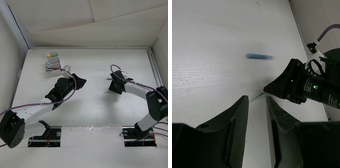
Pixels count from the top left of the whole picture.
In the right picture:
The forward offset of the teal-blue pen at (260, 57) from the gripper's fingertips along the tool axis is 26 cm.
